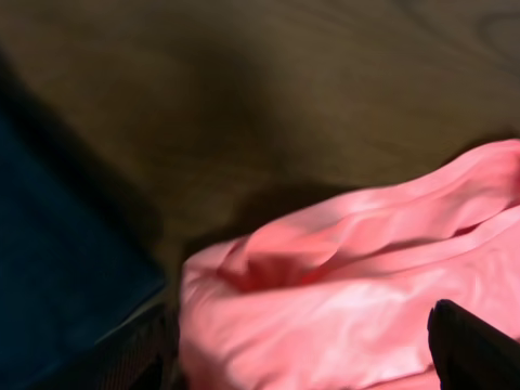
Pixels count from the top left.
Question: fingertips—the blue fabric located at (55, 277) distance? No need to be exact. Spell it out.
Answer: twelve centimetres

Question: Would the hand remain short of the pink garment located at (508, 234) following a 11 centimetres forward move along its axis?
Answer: yes

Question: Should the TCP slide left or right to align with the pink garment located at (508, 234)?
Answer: right

